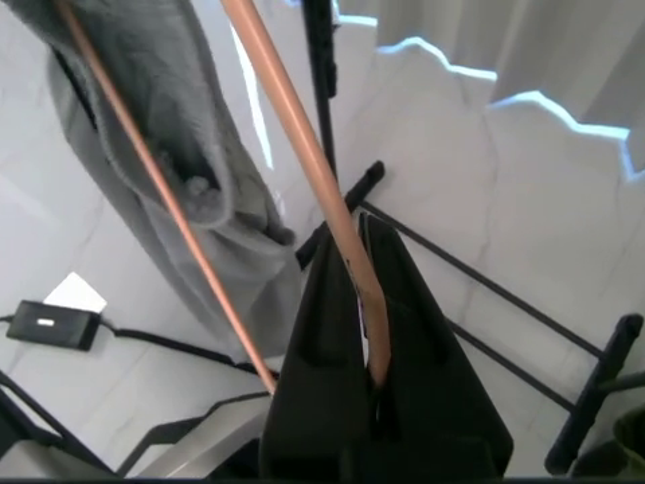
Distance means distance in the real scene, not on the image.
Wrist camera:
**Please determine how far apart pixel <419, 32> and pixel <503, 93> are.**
approx. 0.34 metres

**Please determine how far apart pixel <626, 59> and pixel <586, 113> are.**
approx. 0.19 metres

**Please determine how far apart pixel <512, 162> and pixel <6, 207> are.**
approx. 1.49 metres

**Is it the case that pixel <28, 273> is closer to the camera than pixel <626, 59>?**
no

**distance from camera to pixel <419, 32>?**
approx. 1.40 metres

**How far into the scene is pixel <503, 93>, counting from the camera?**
approx. 1.29 metres

